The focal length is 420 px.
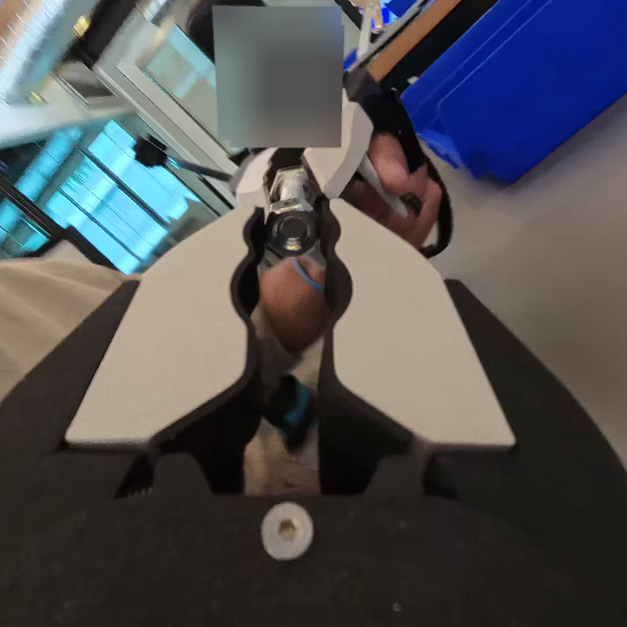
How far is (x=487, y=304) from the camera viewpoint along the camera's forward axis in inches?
11.49

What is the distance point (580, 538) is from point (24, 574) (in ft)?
0.213

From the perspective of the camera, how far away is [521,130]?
33.9 centimetres

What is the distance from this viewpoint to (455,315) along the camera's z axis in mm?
88

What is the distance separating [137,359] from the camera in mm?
77

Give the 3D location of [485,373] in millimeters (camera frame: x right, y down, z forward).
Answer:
(29, 9, 78)

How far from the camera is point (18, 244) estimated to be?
4.047 meters

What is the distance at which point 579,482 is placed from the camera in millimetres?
65

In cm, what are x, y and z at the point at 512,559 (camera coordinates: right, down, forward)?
(2.2, 2.6, 5.4)

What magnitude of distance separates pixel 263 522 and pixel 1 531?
33 mm

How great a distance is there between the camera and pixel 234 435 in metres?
0.077

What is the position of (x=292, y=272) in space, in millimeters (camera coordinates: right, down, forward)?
(-22, -48, 424)

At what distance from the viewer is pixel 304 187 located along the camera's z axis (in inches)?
5.62

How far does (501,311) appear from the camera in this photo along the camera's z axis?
10.97 inches
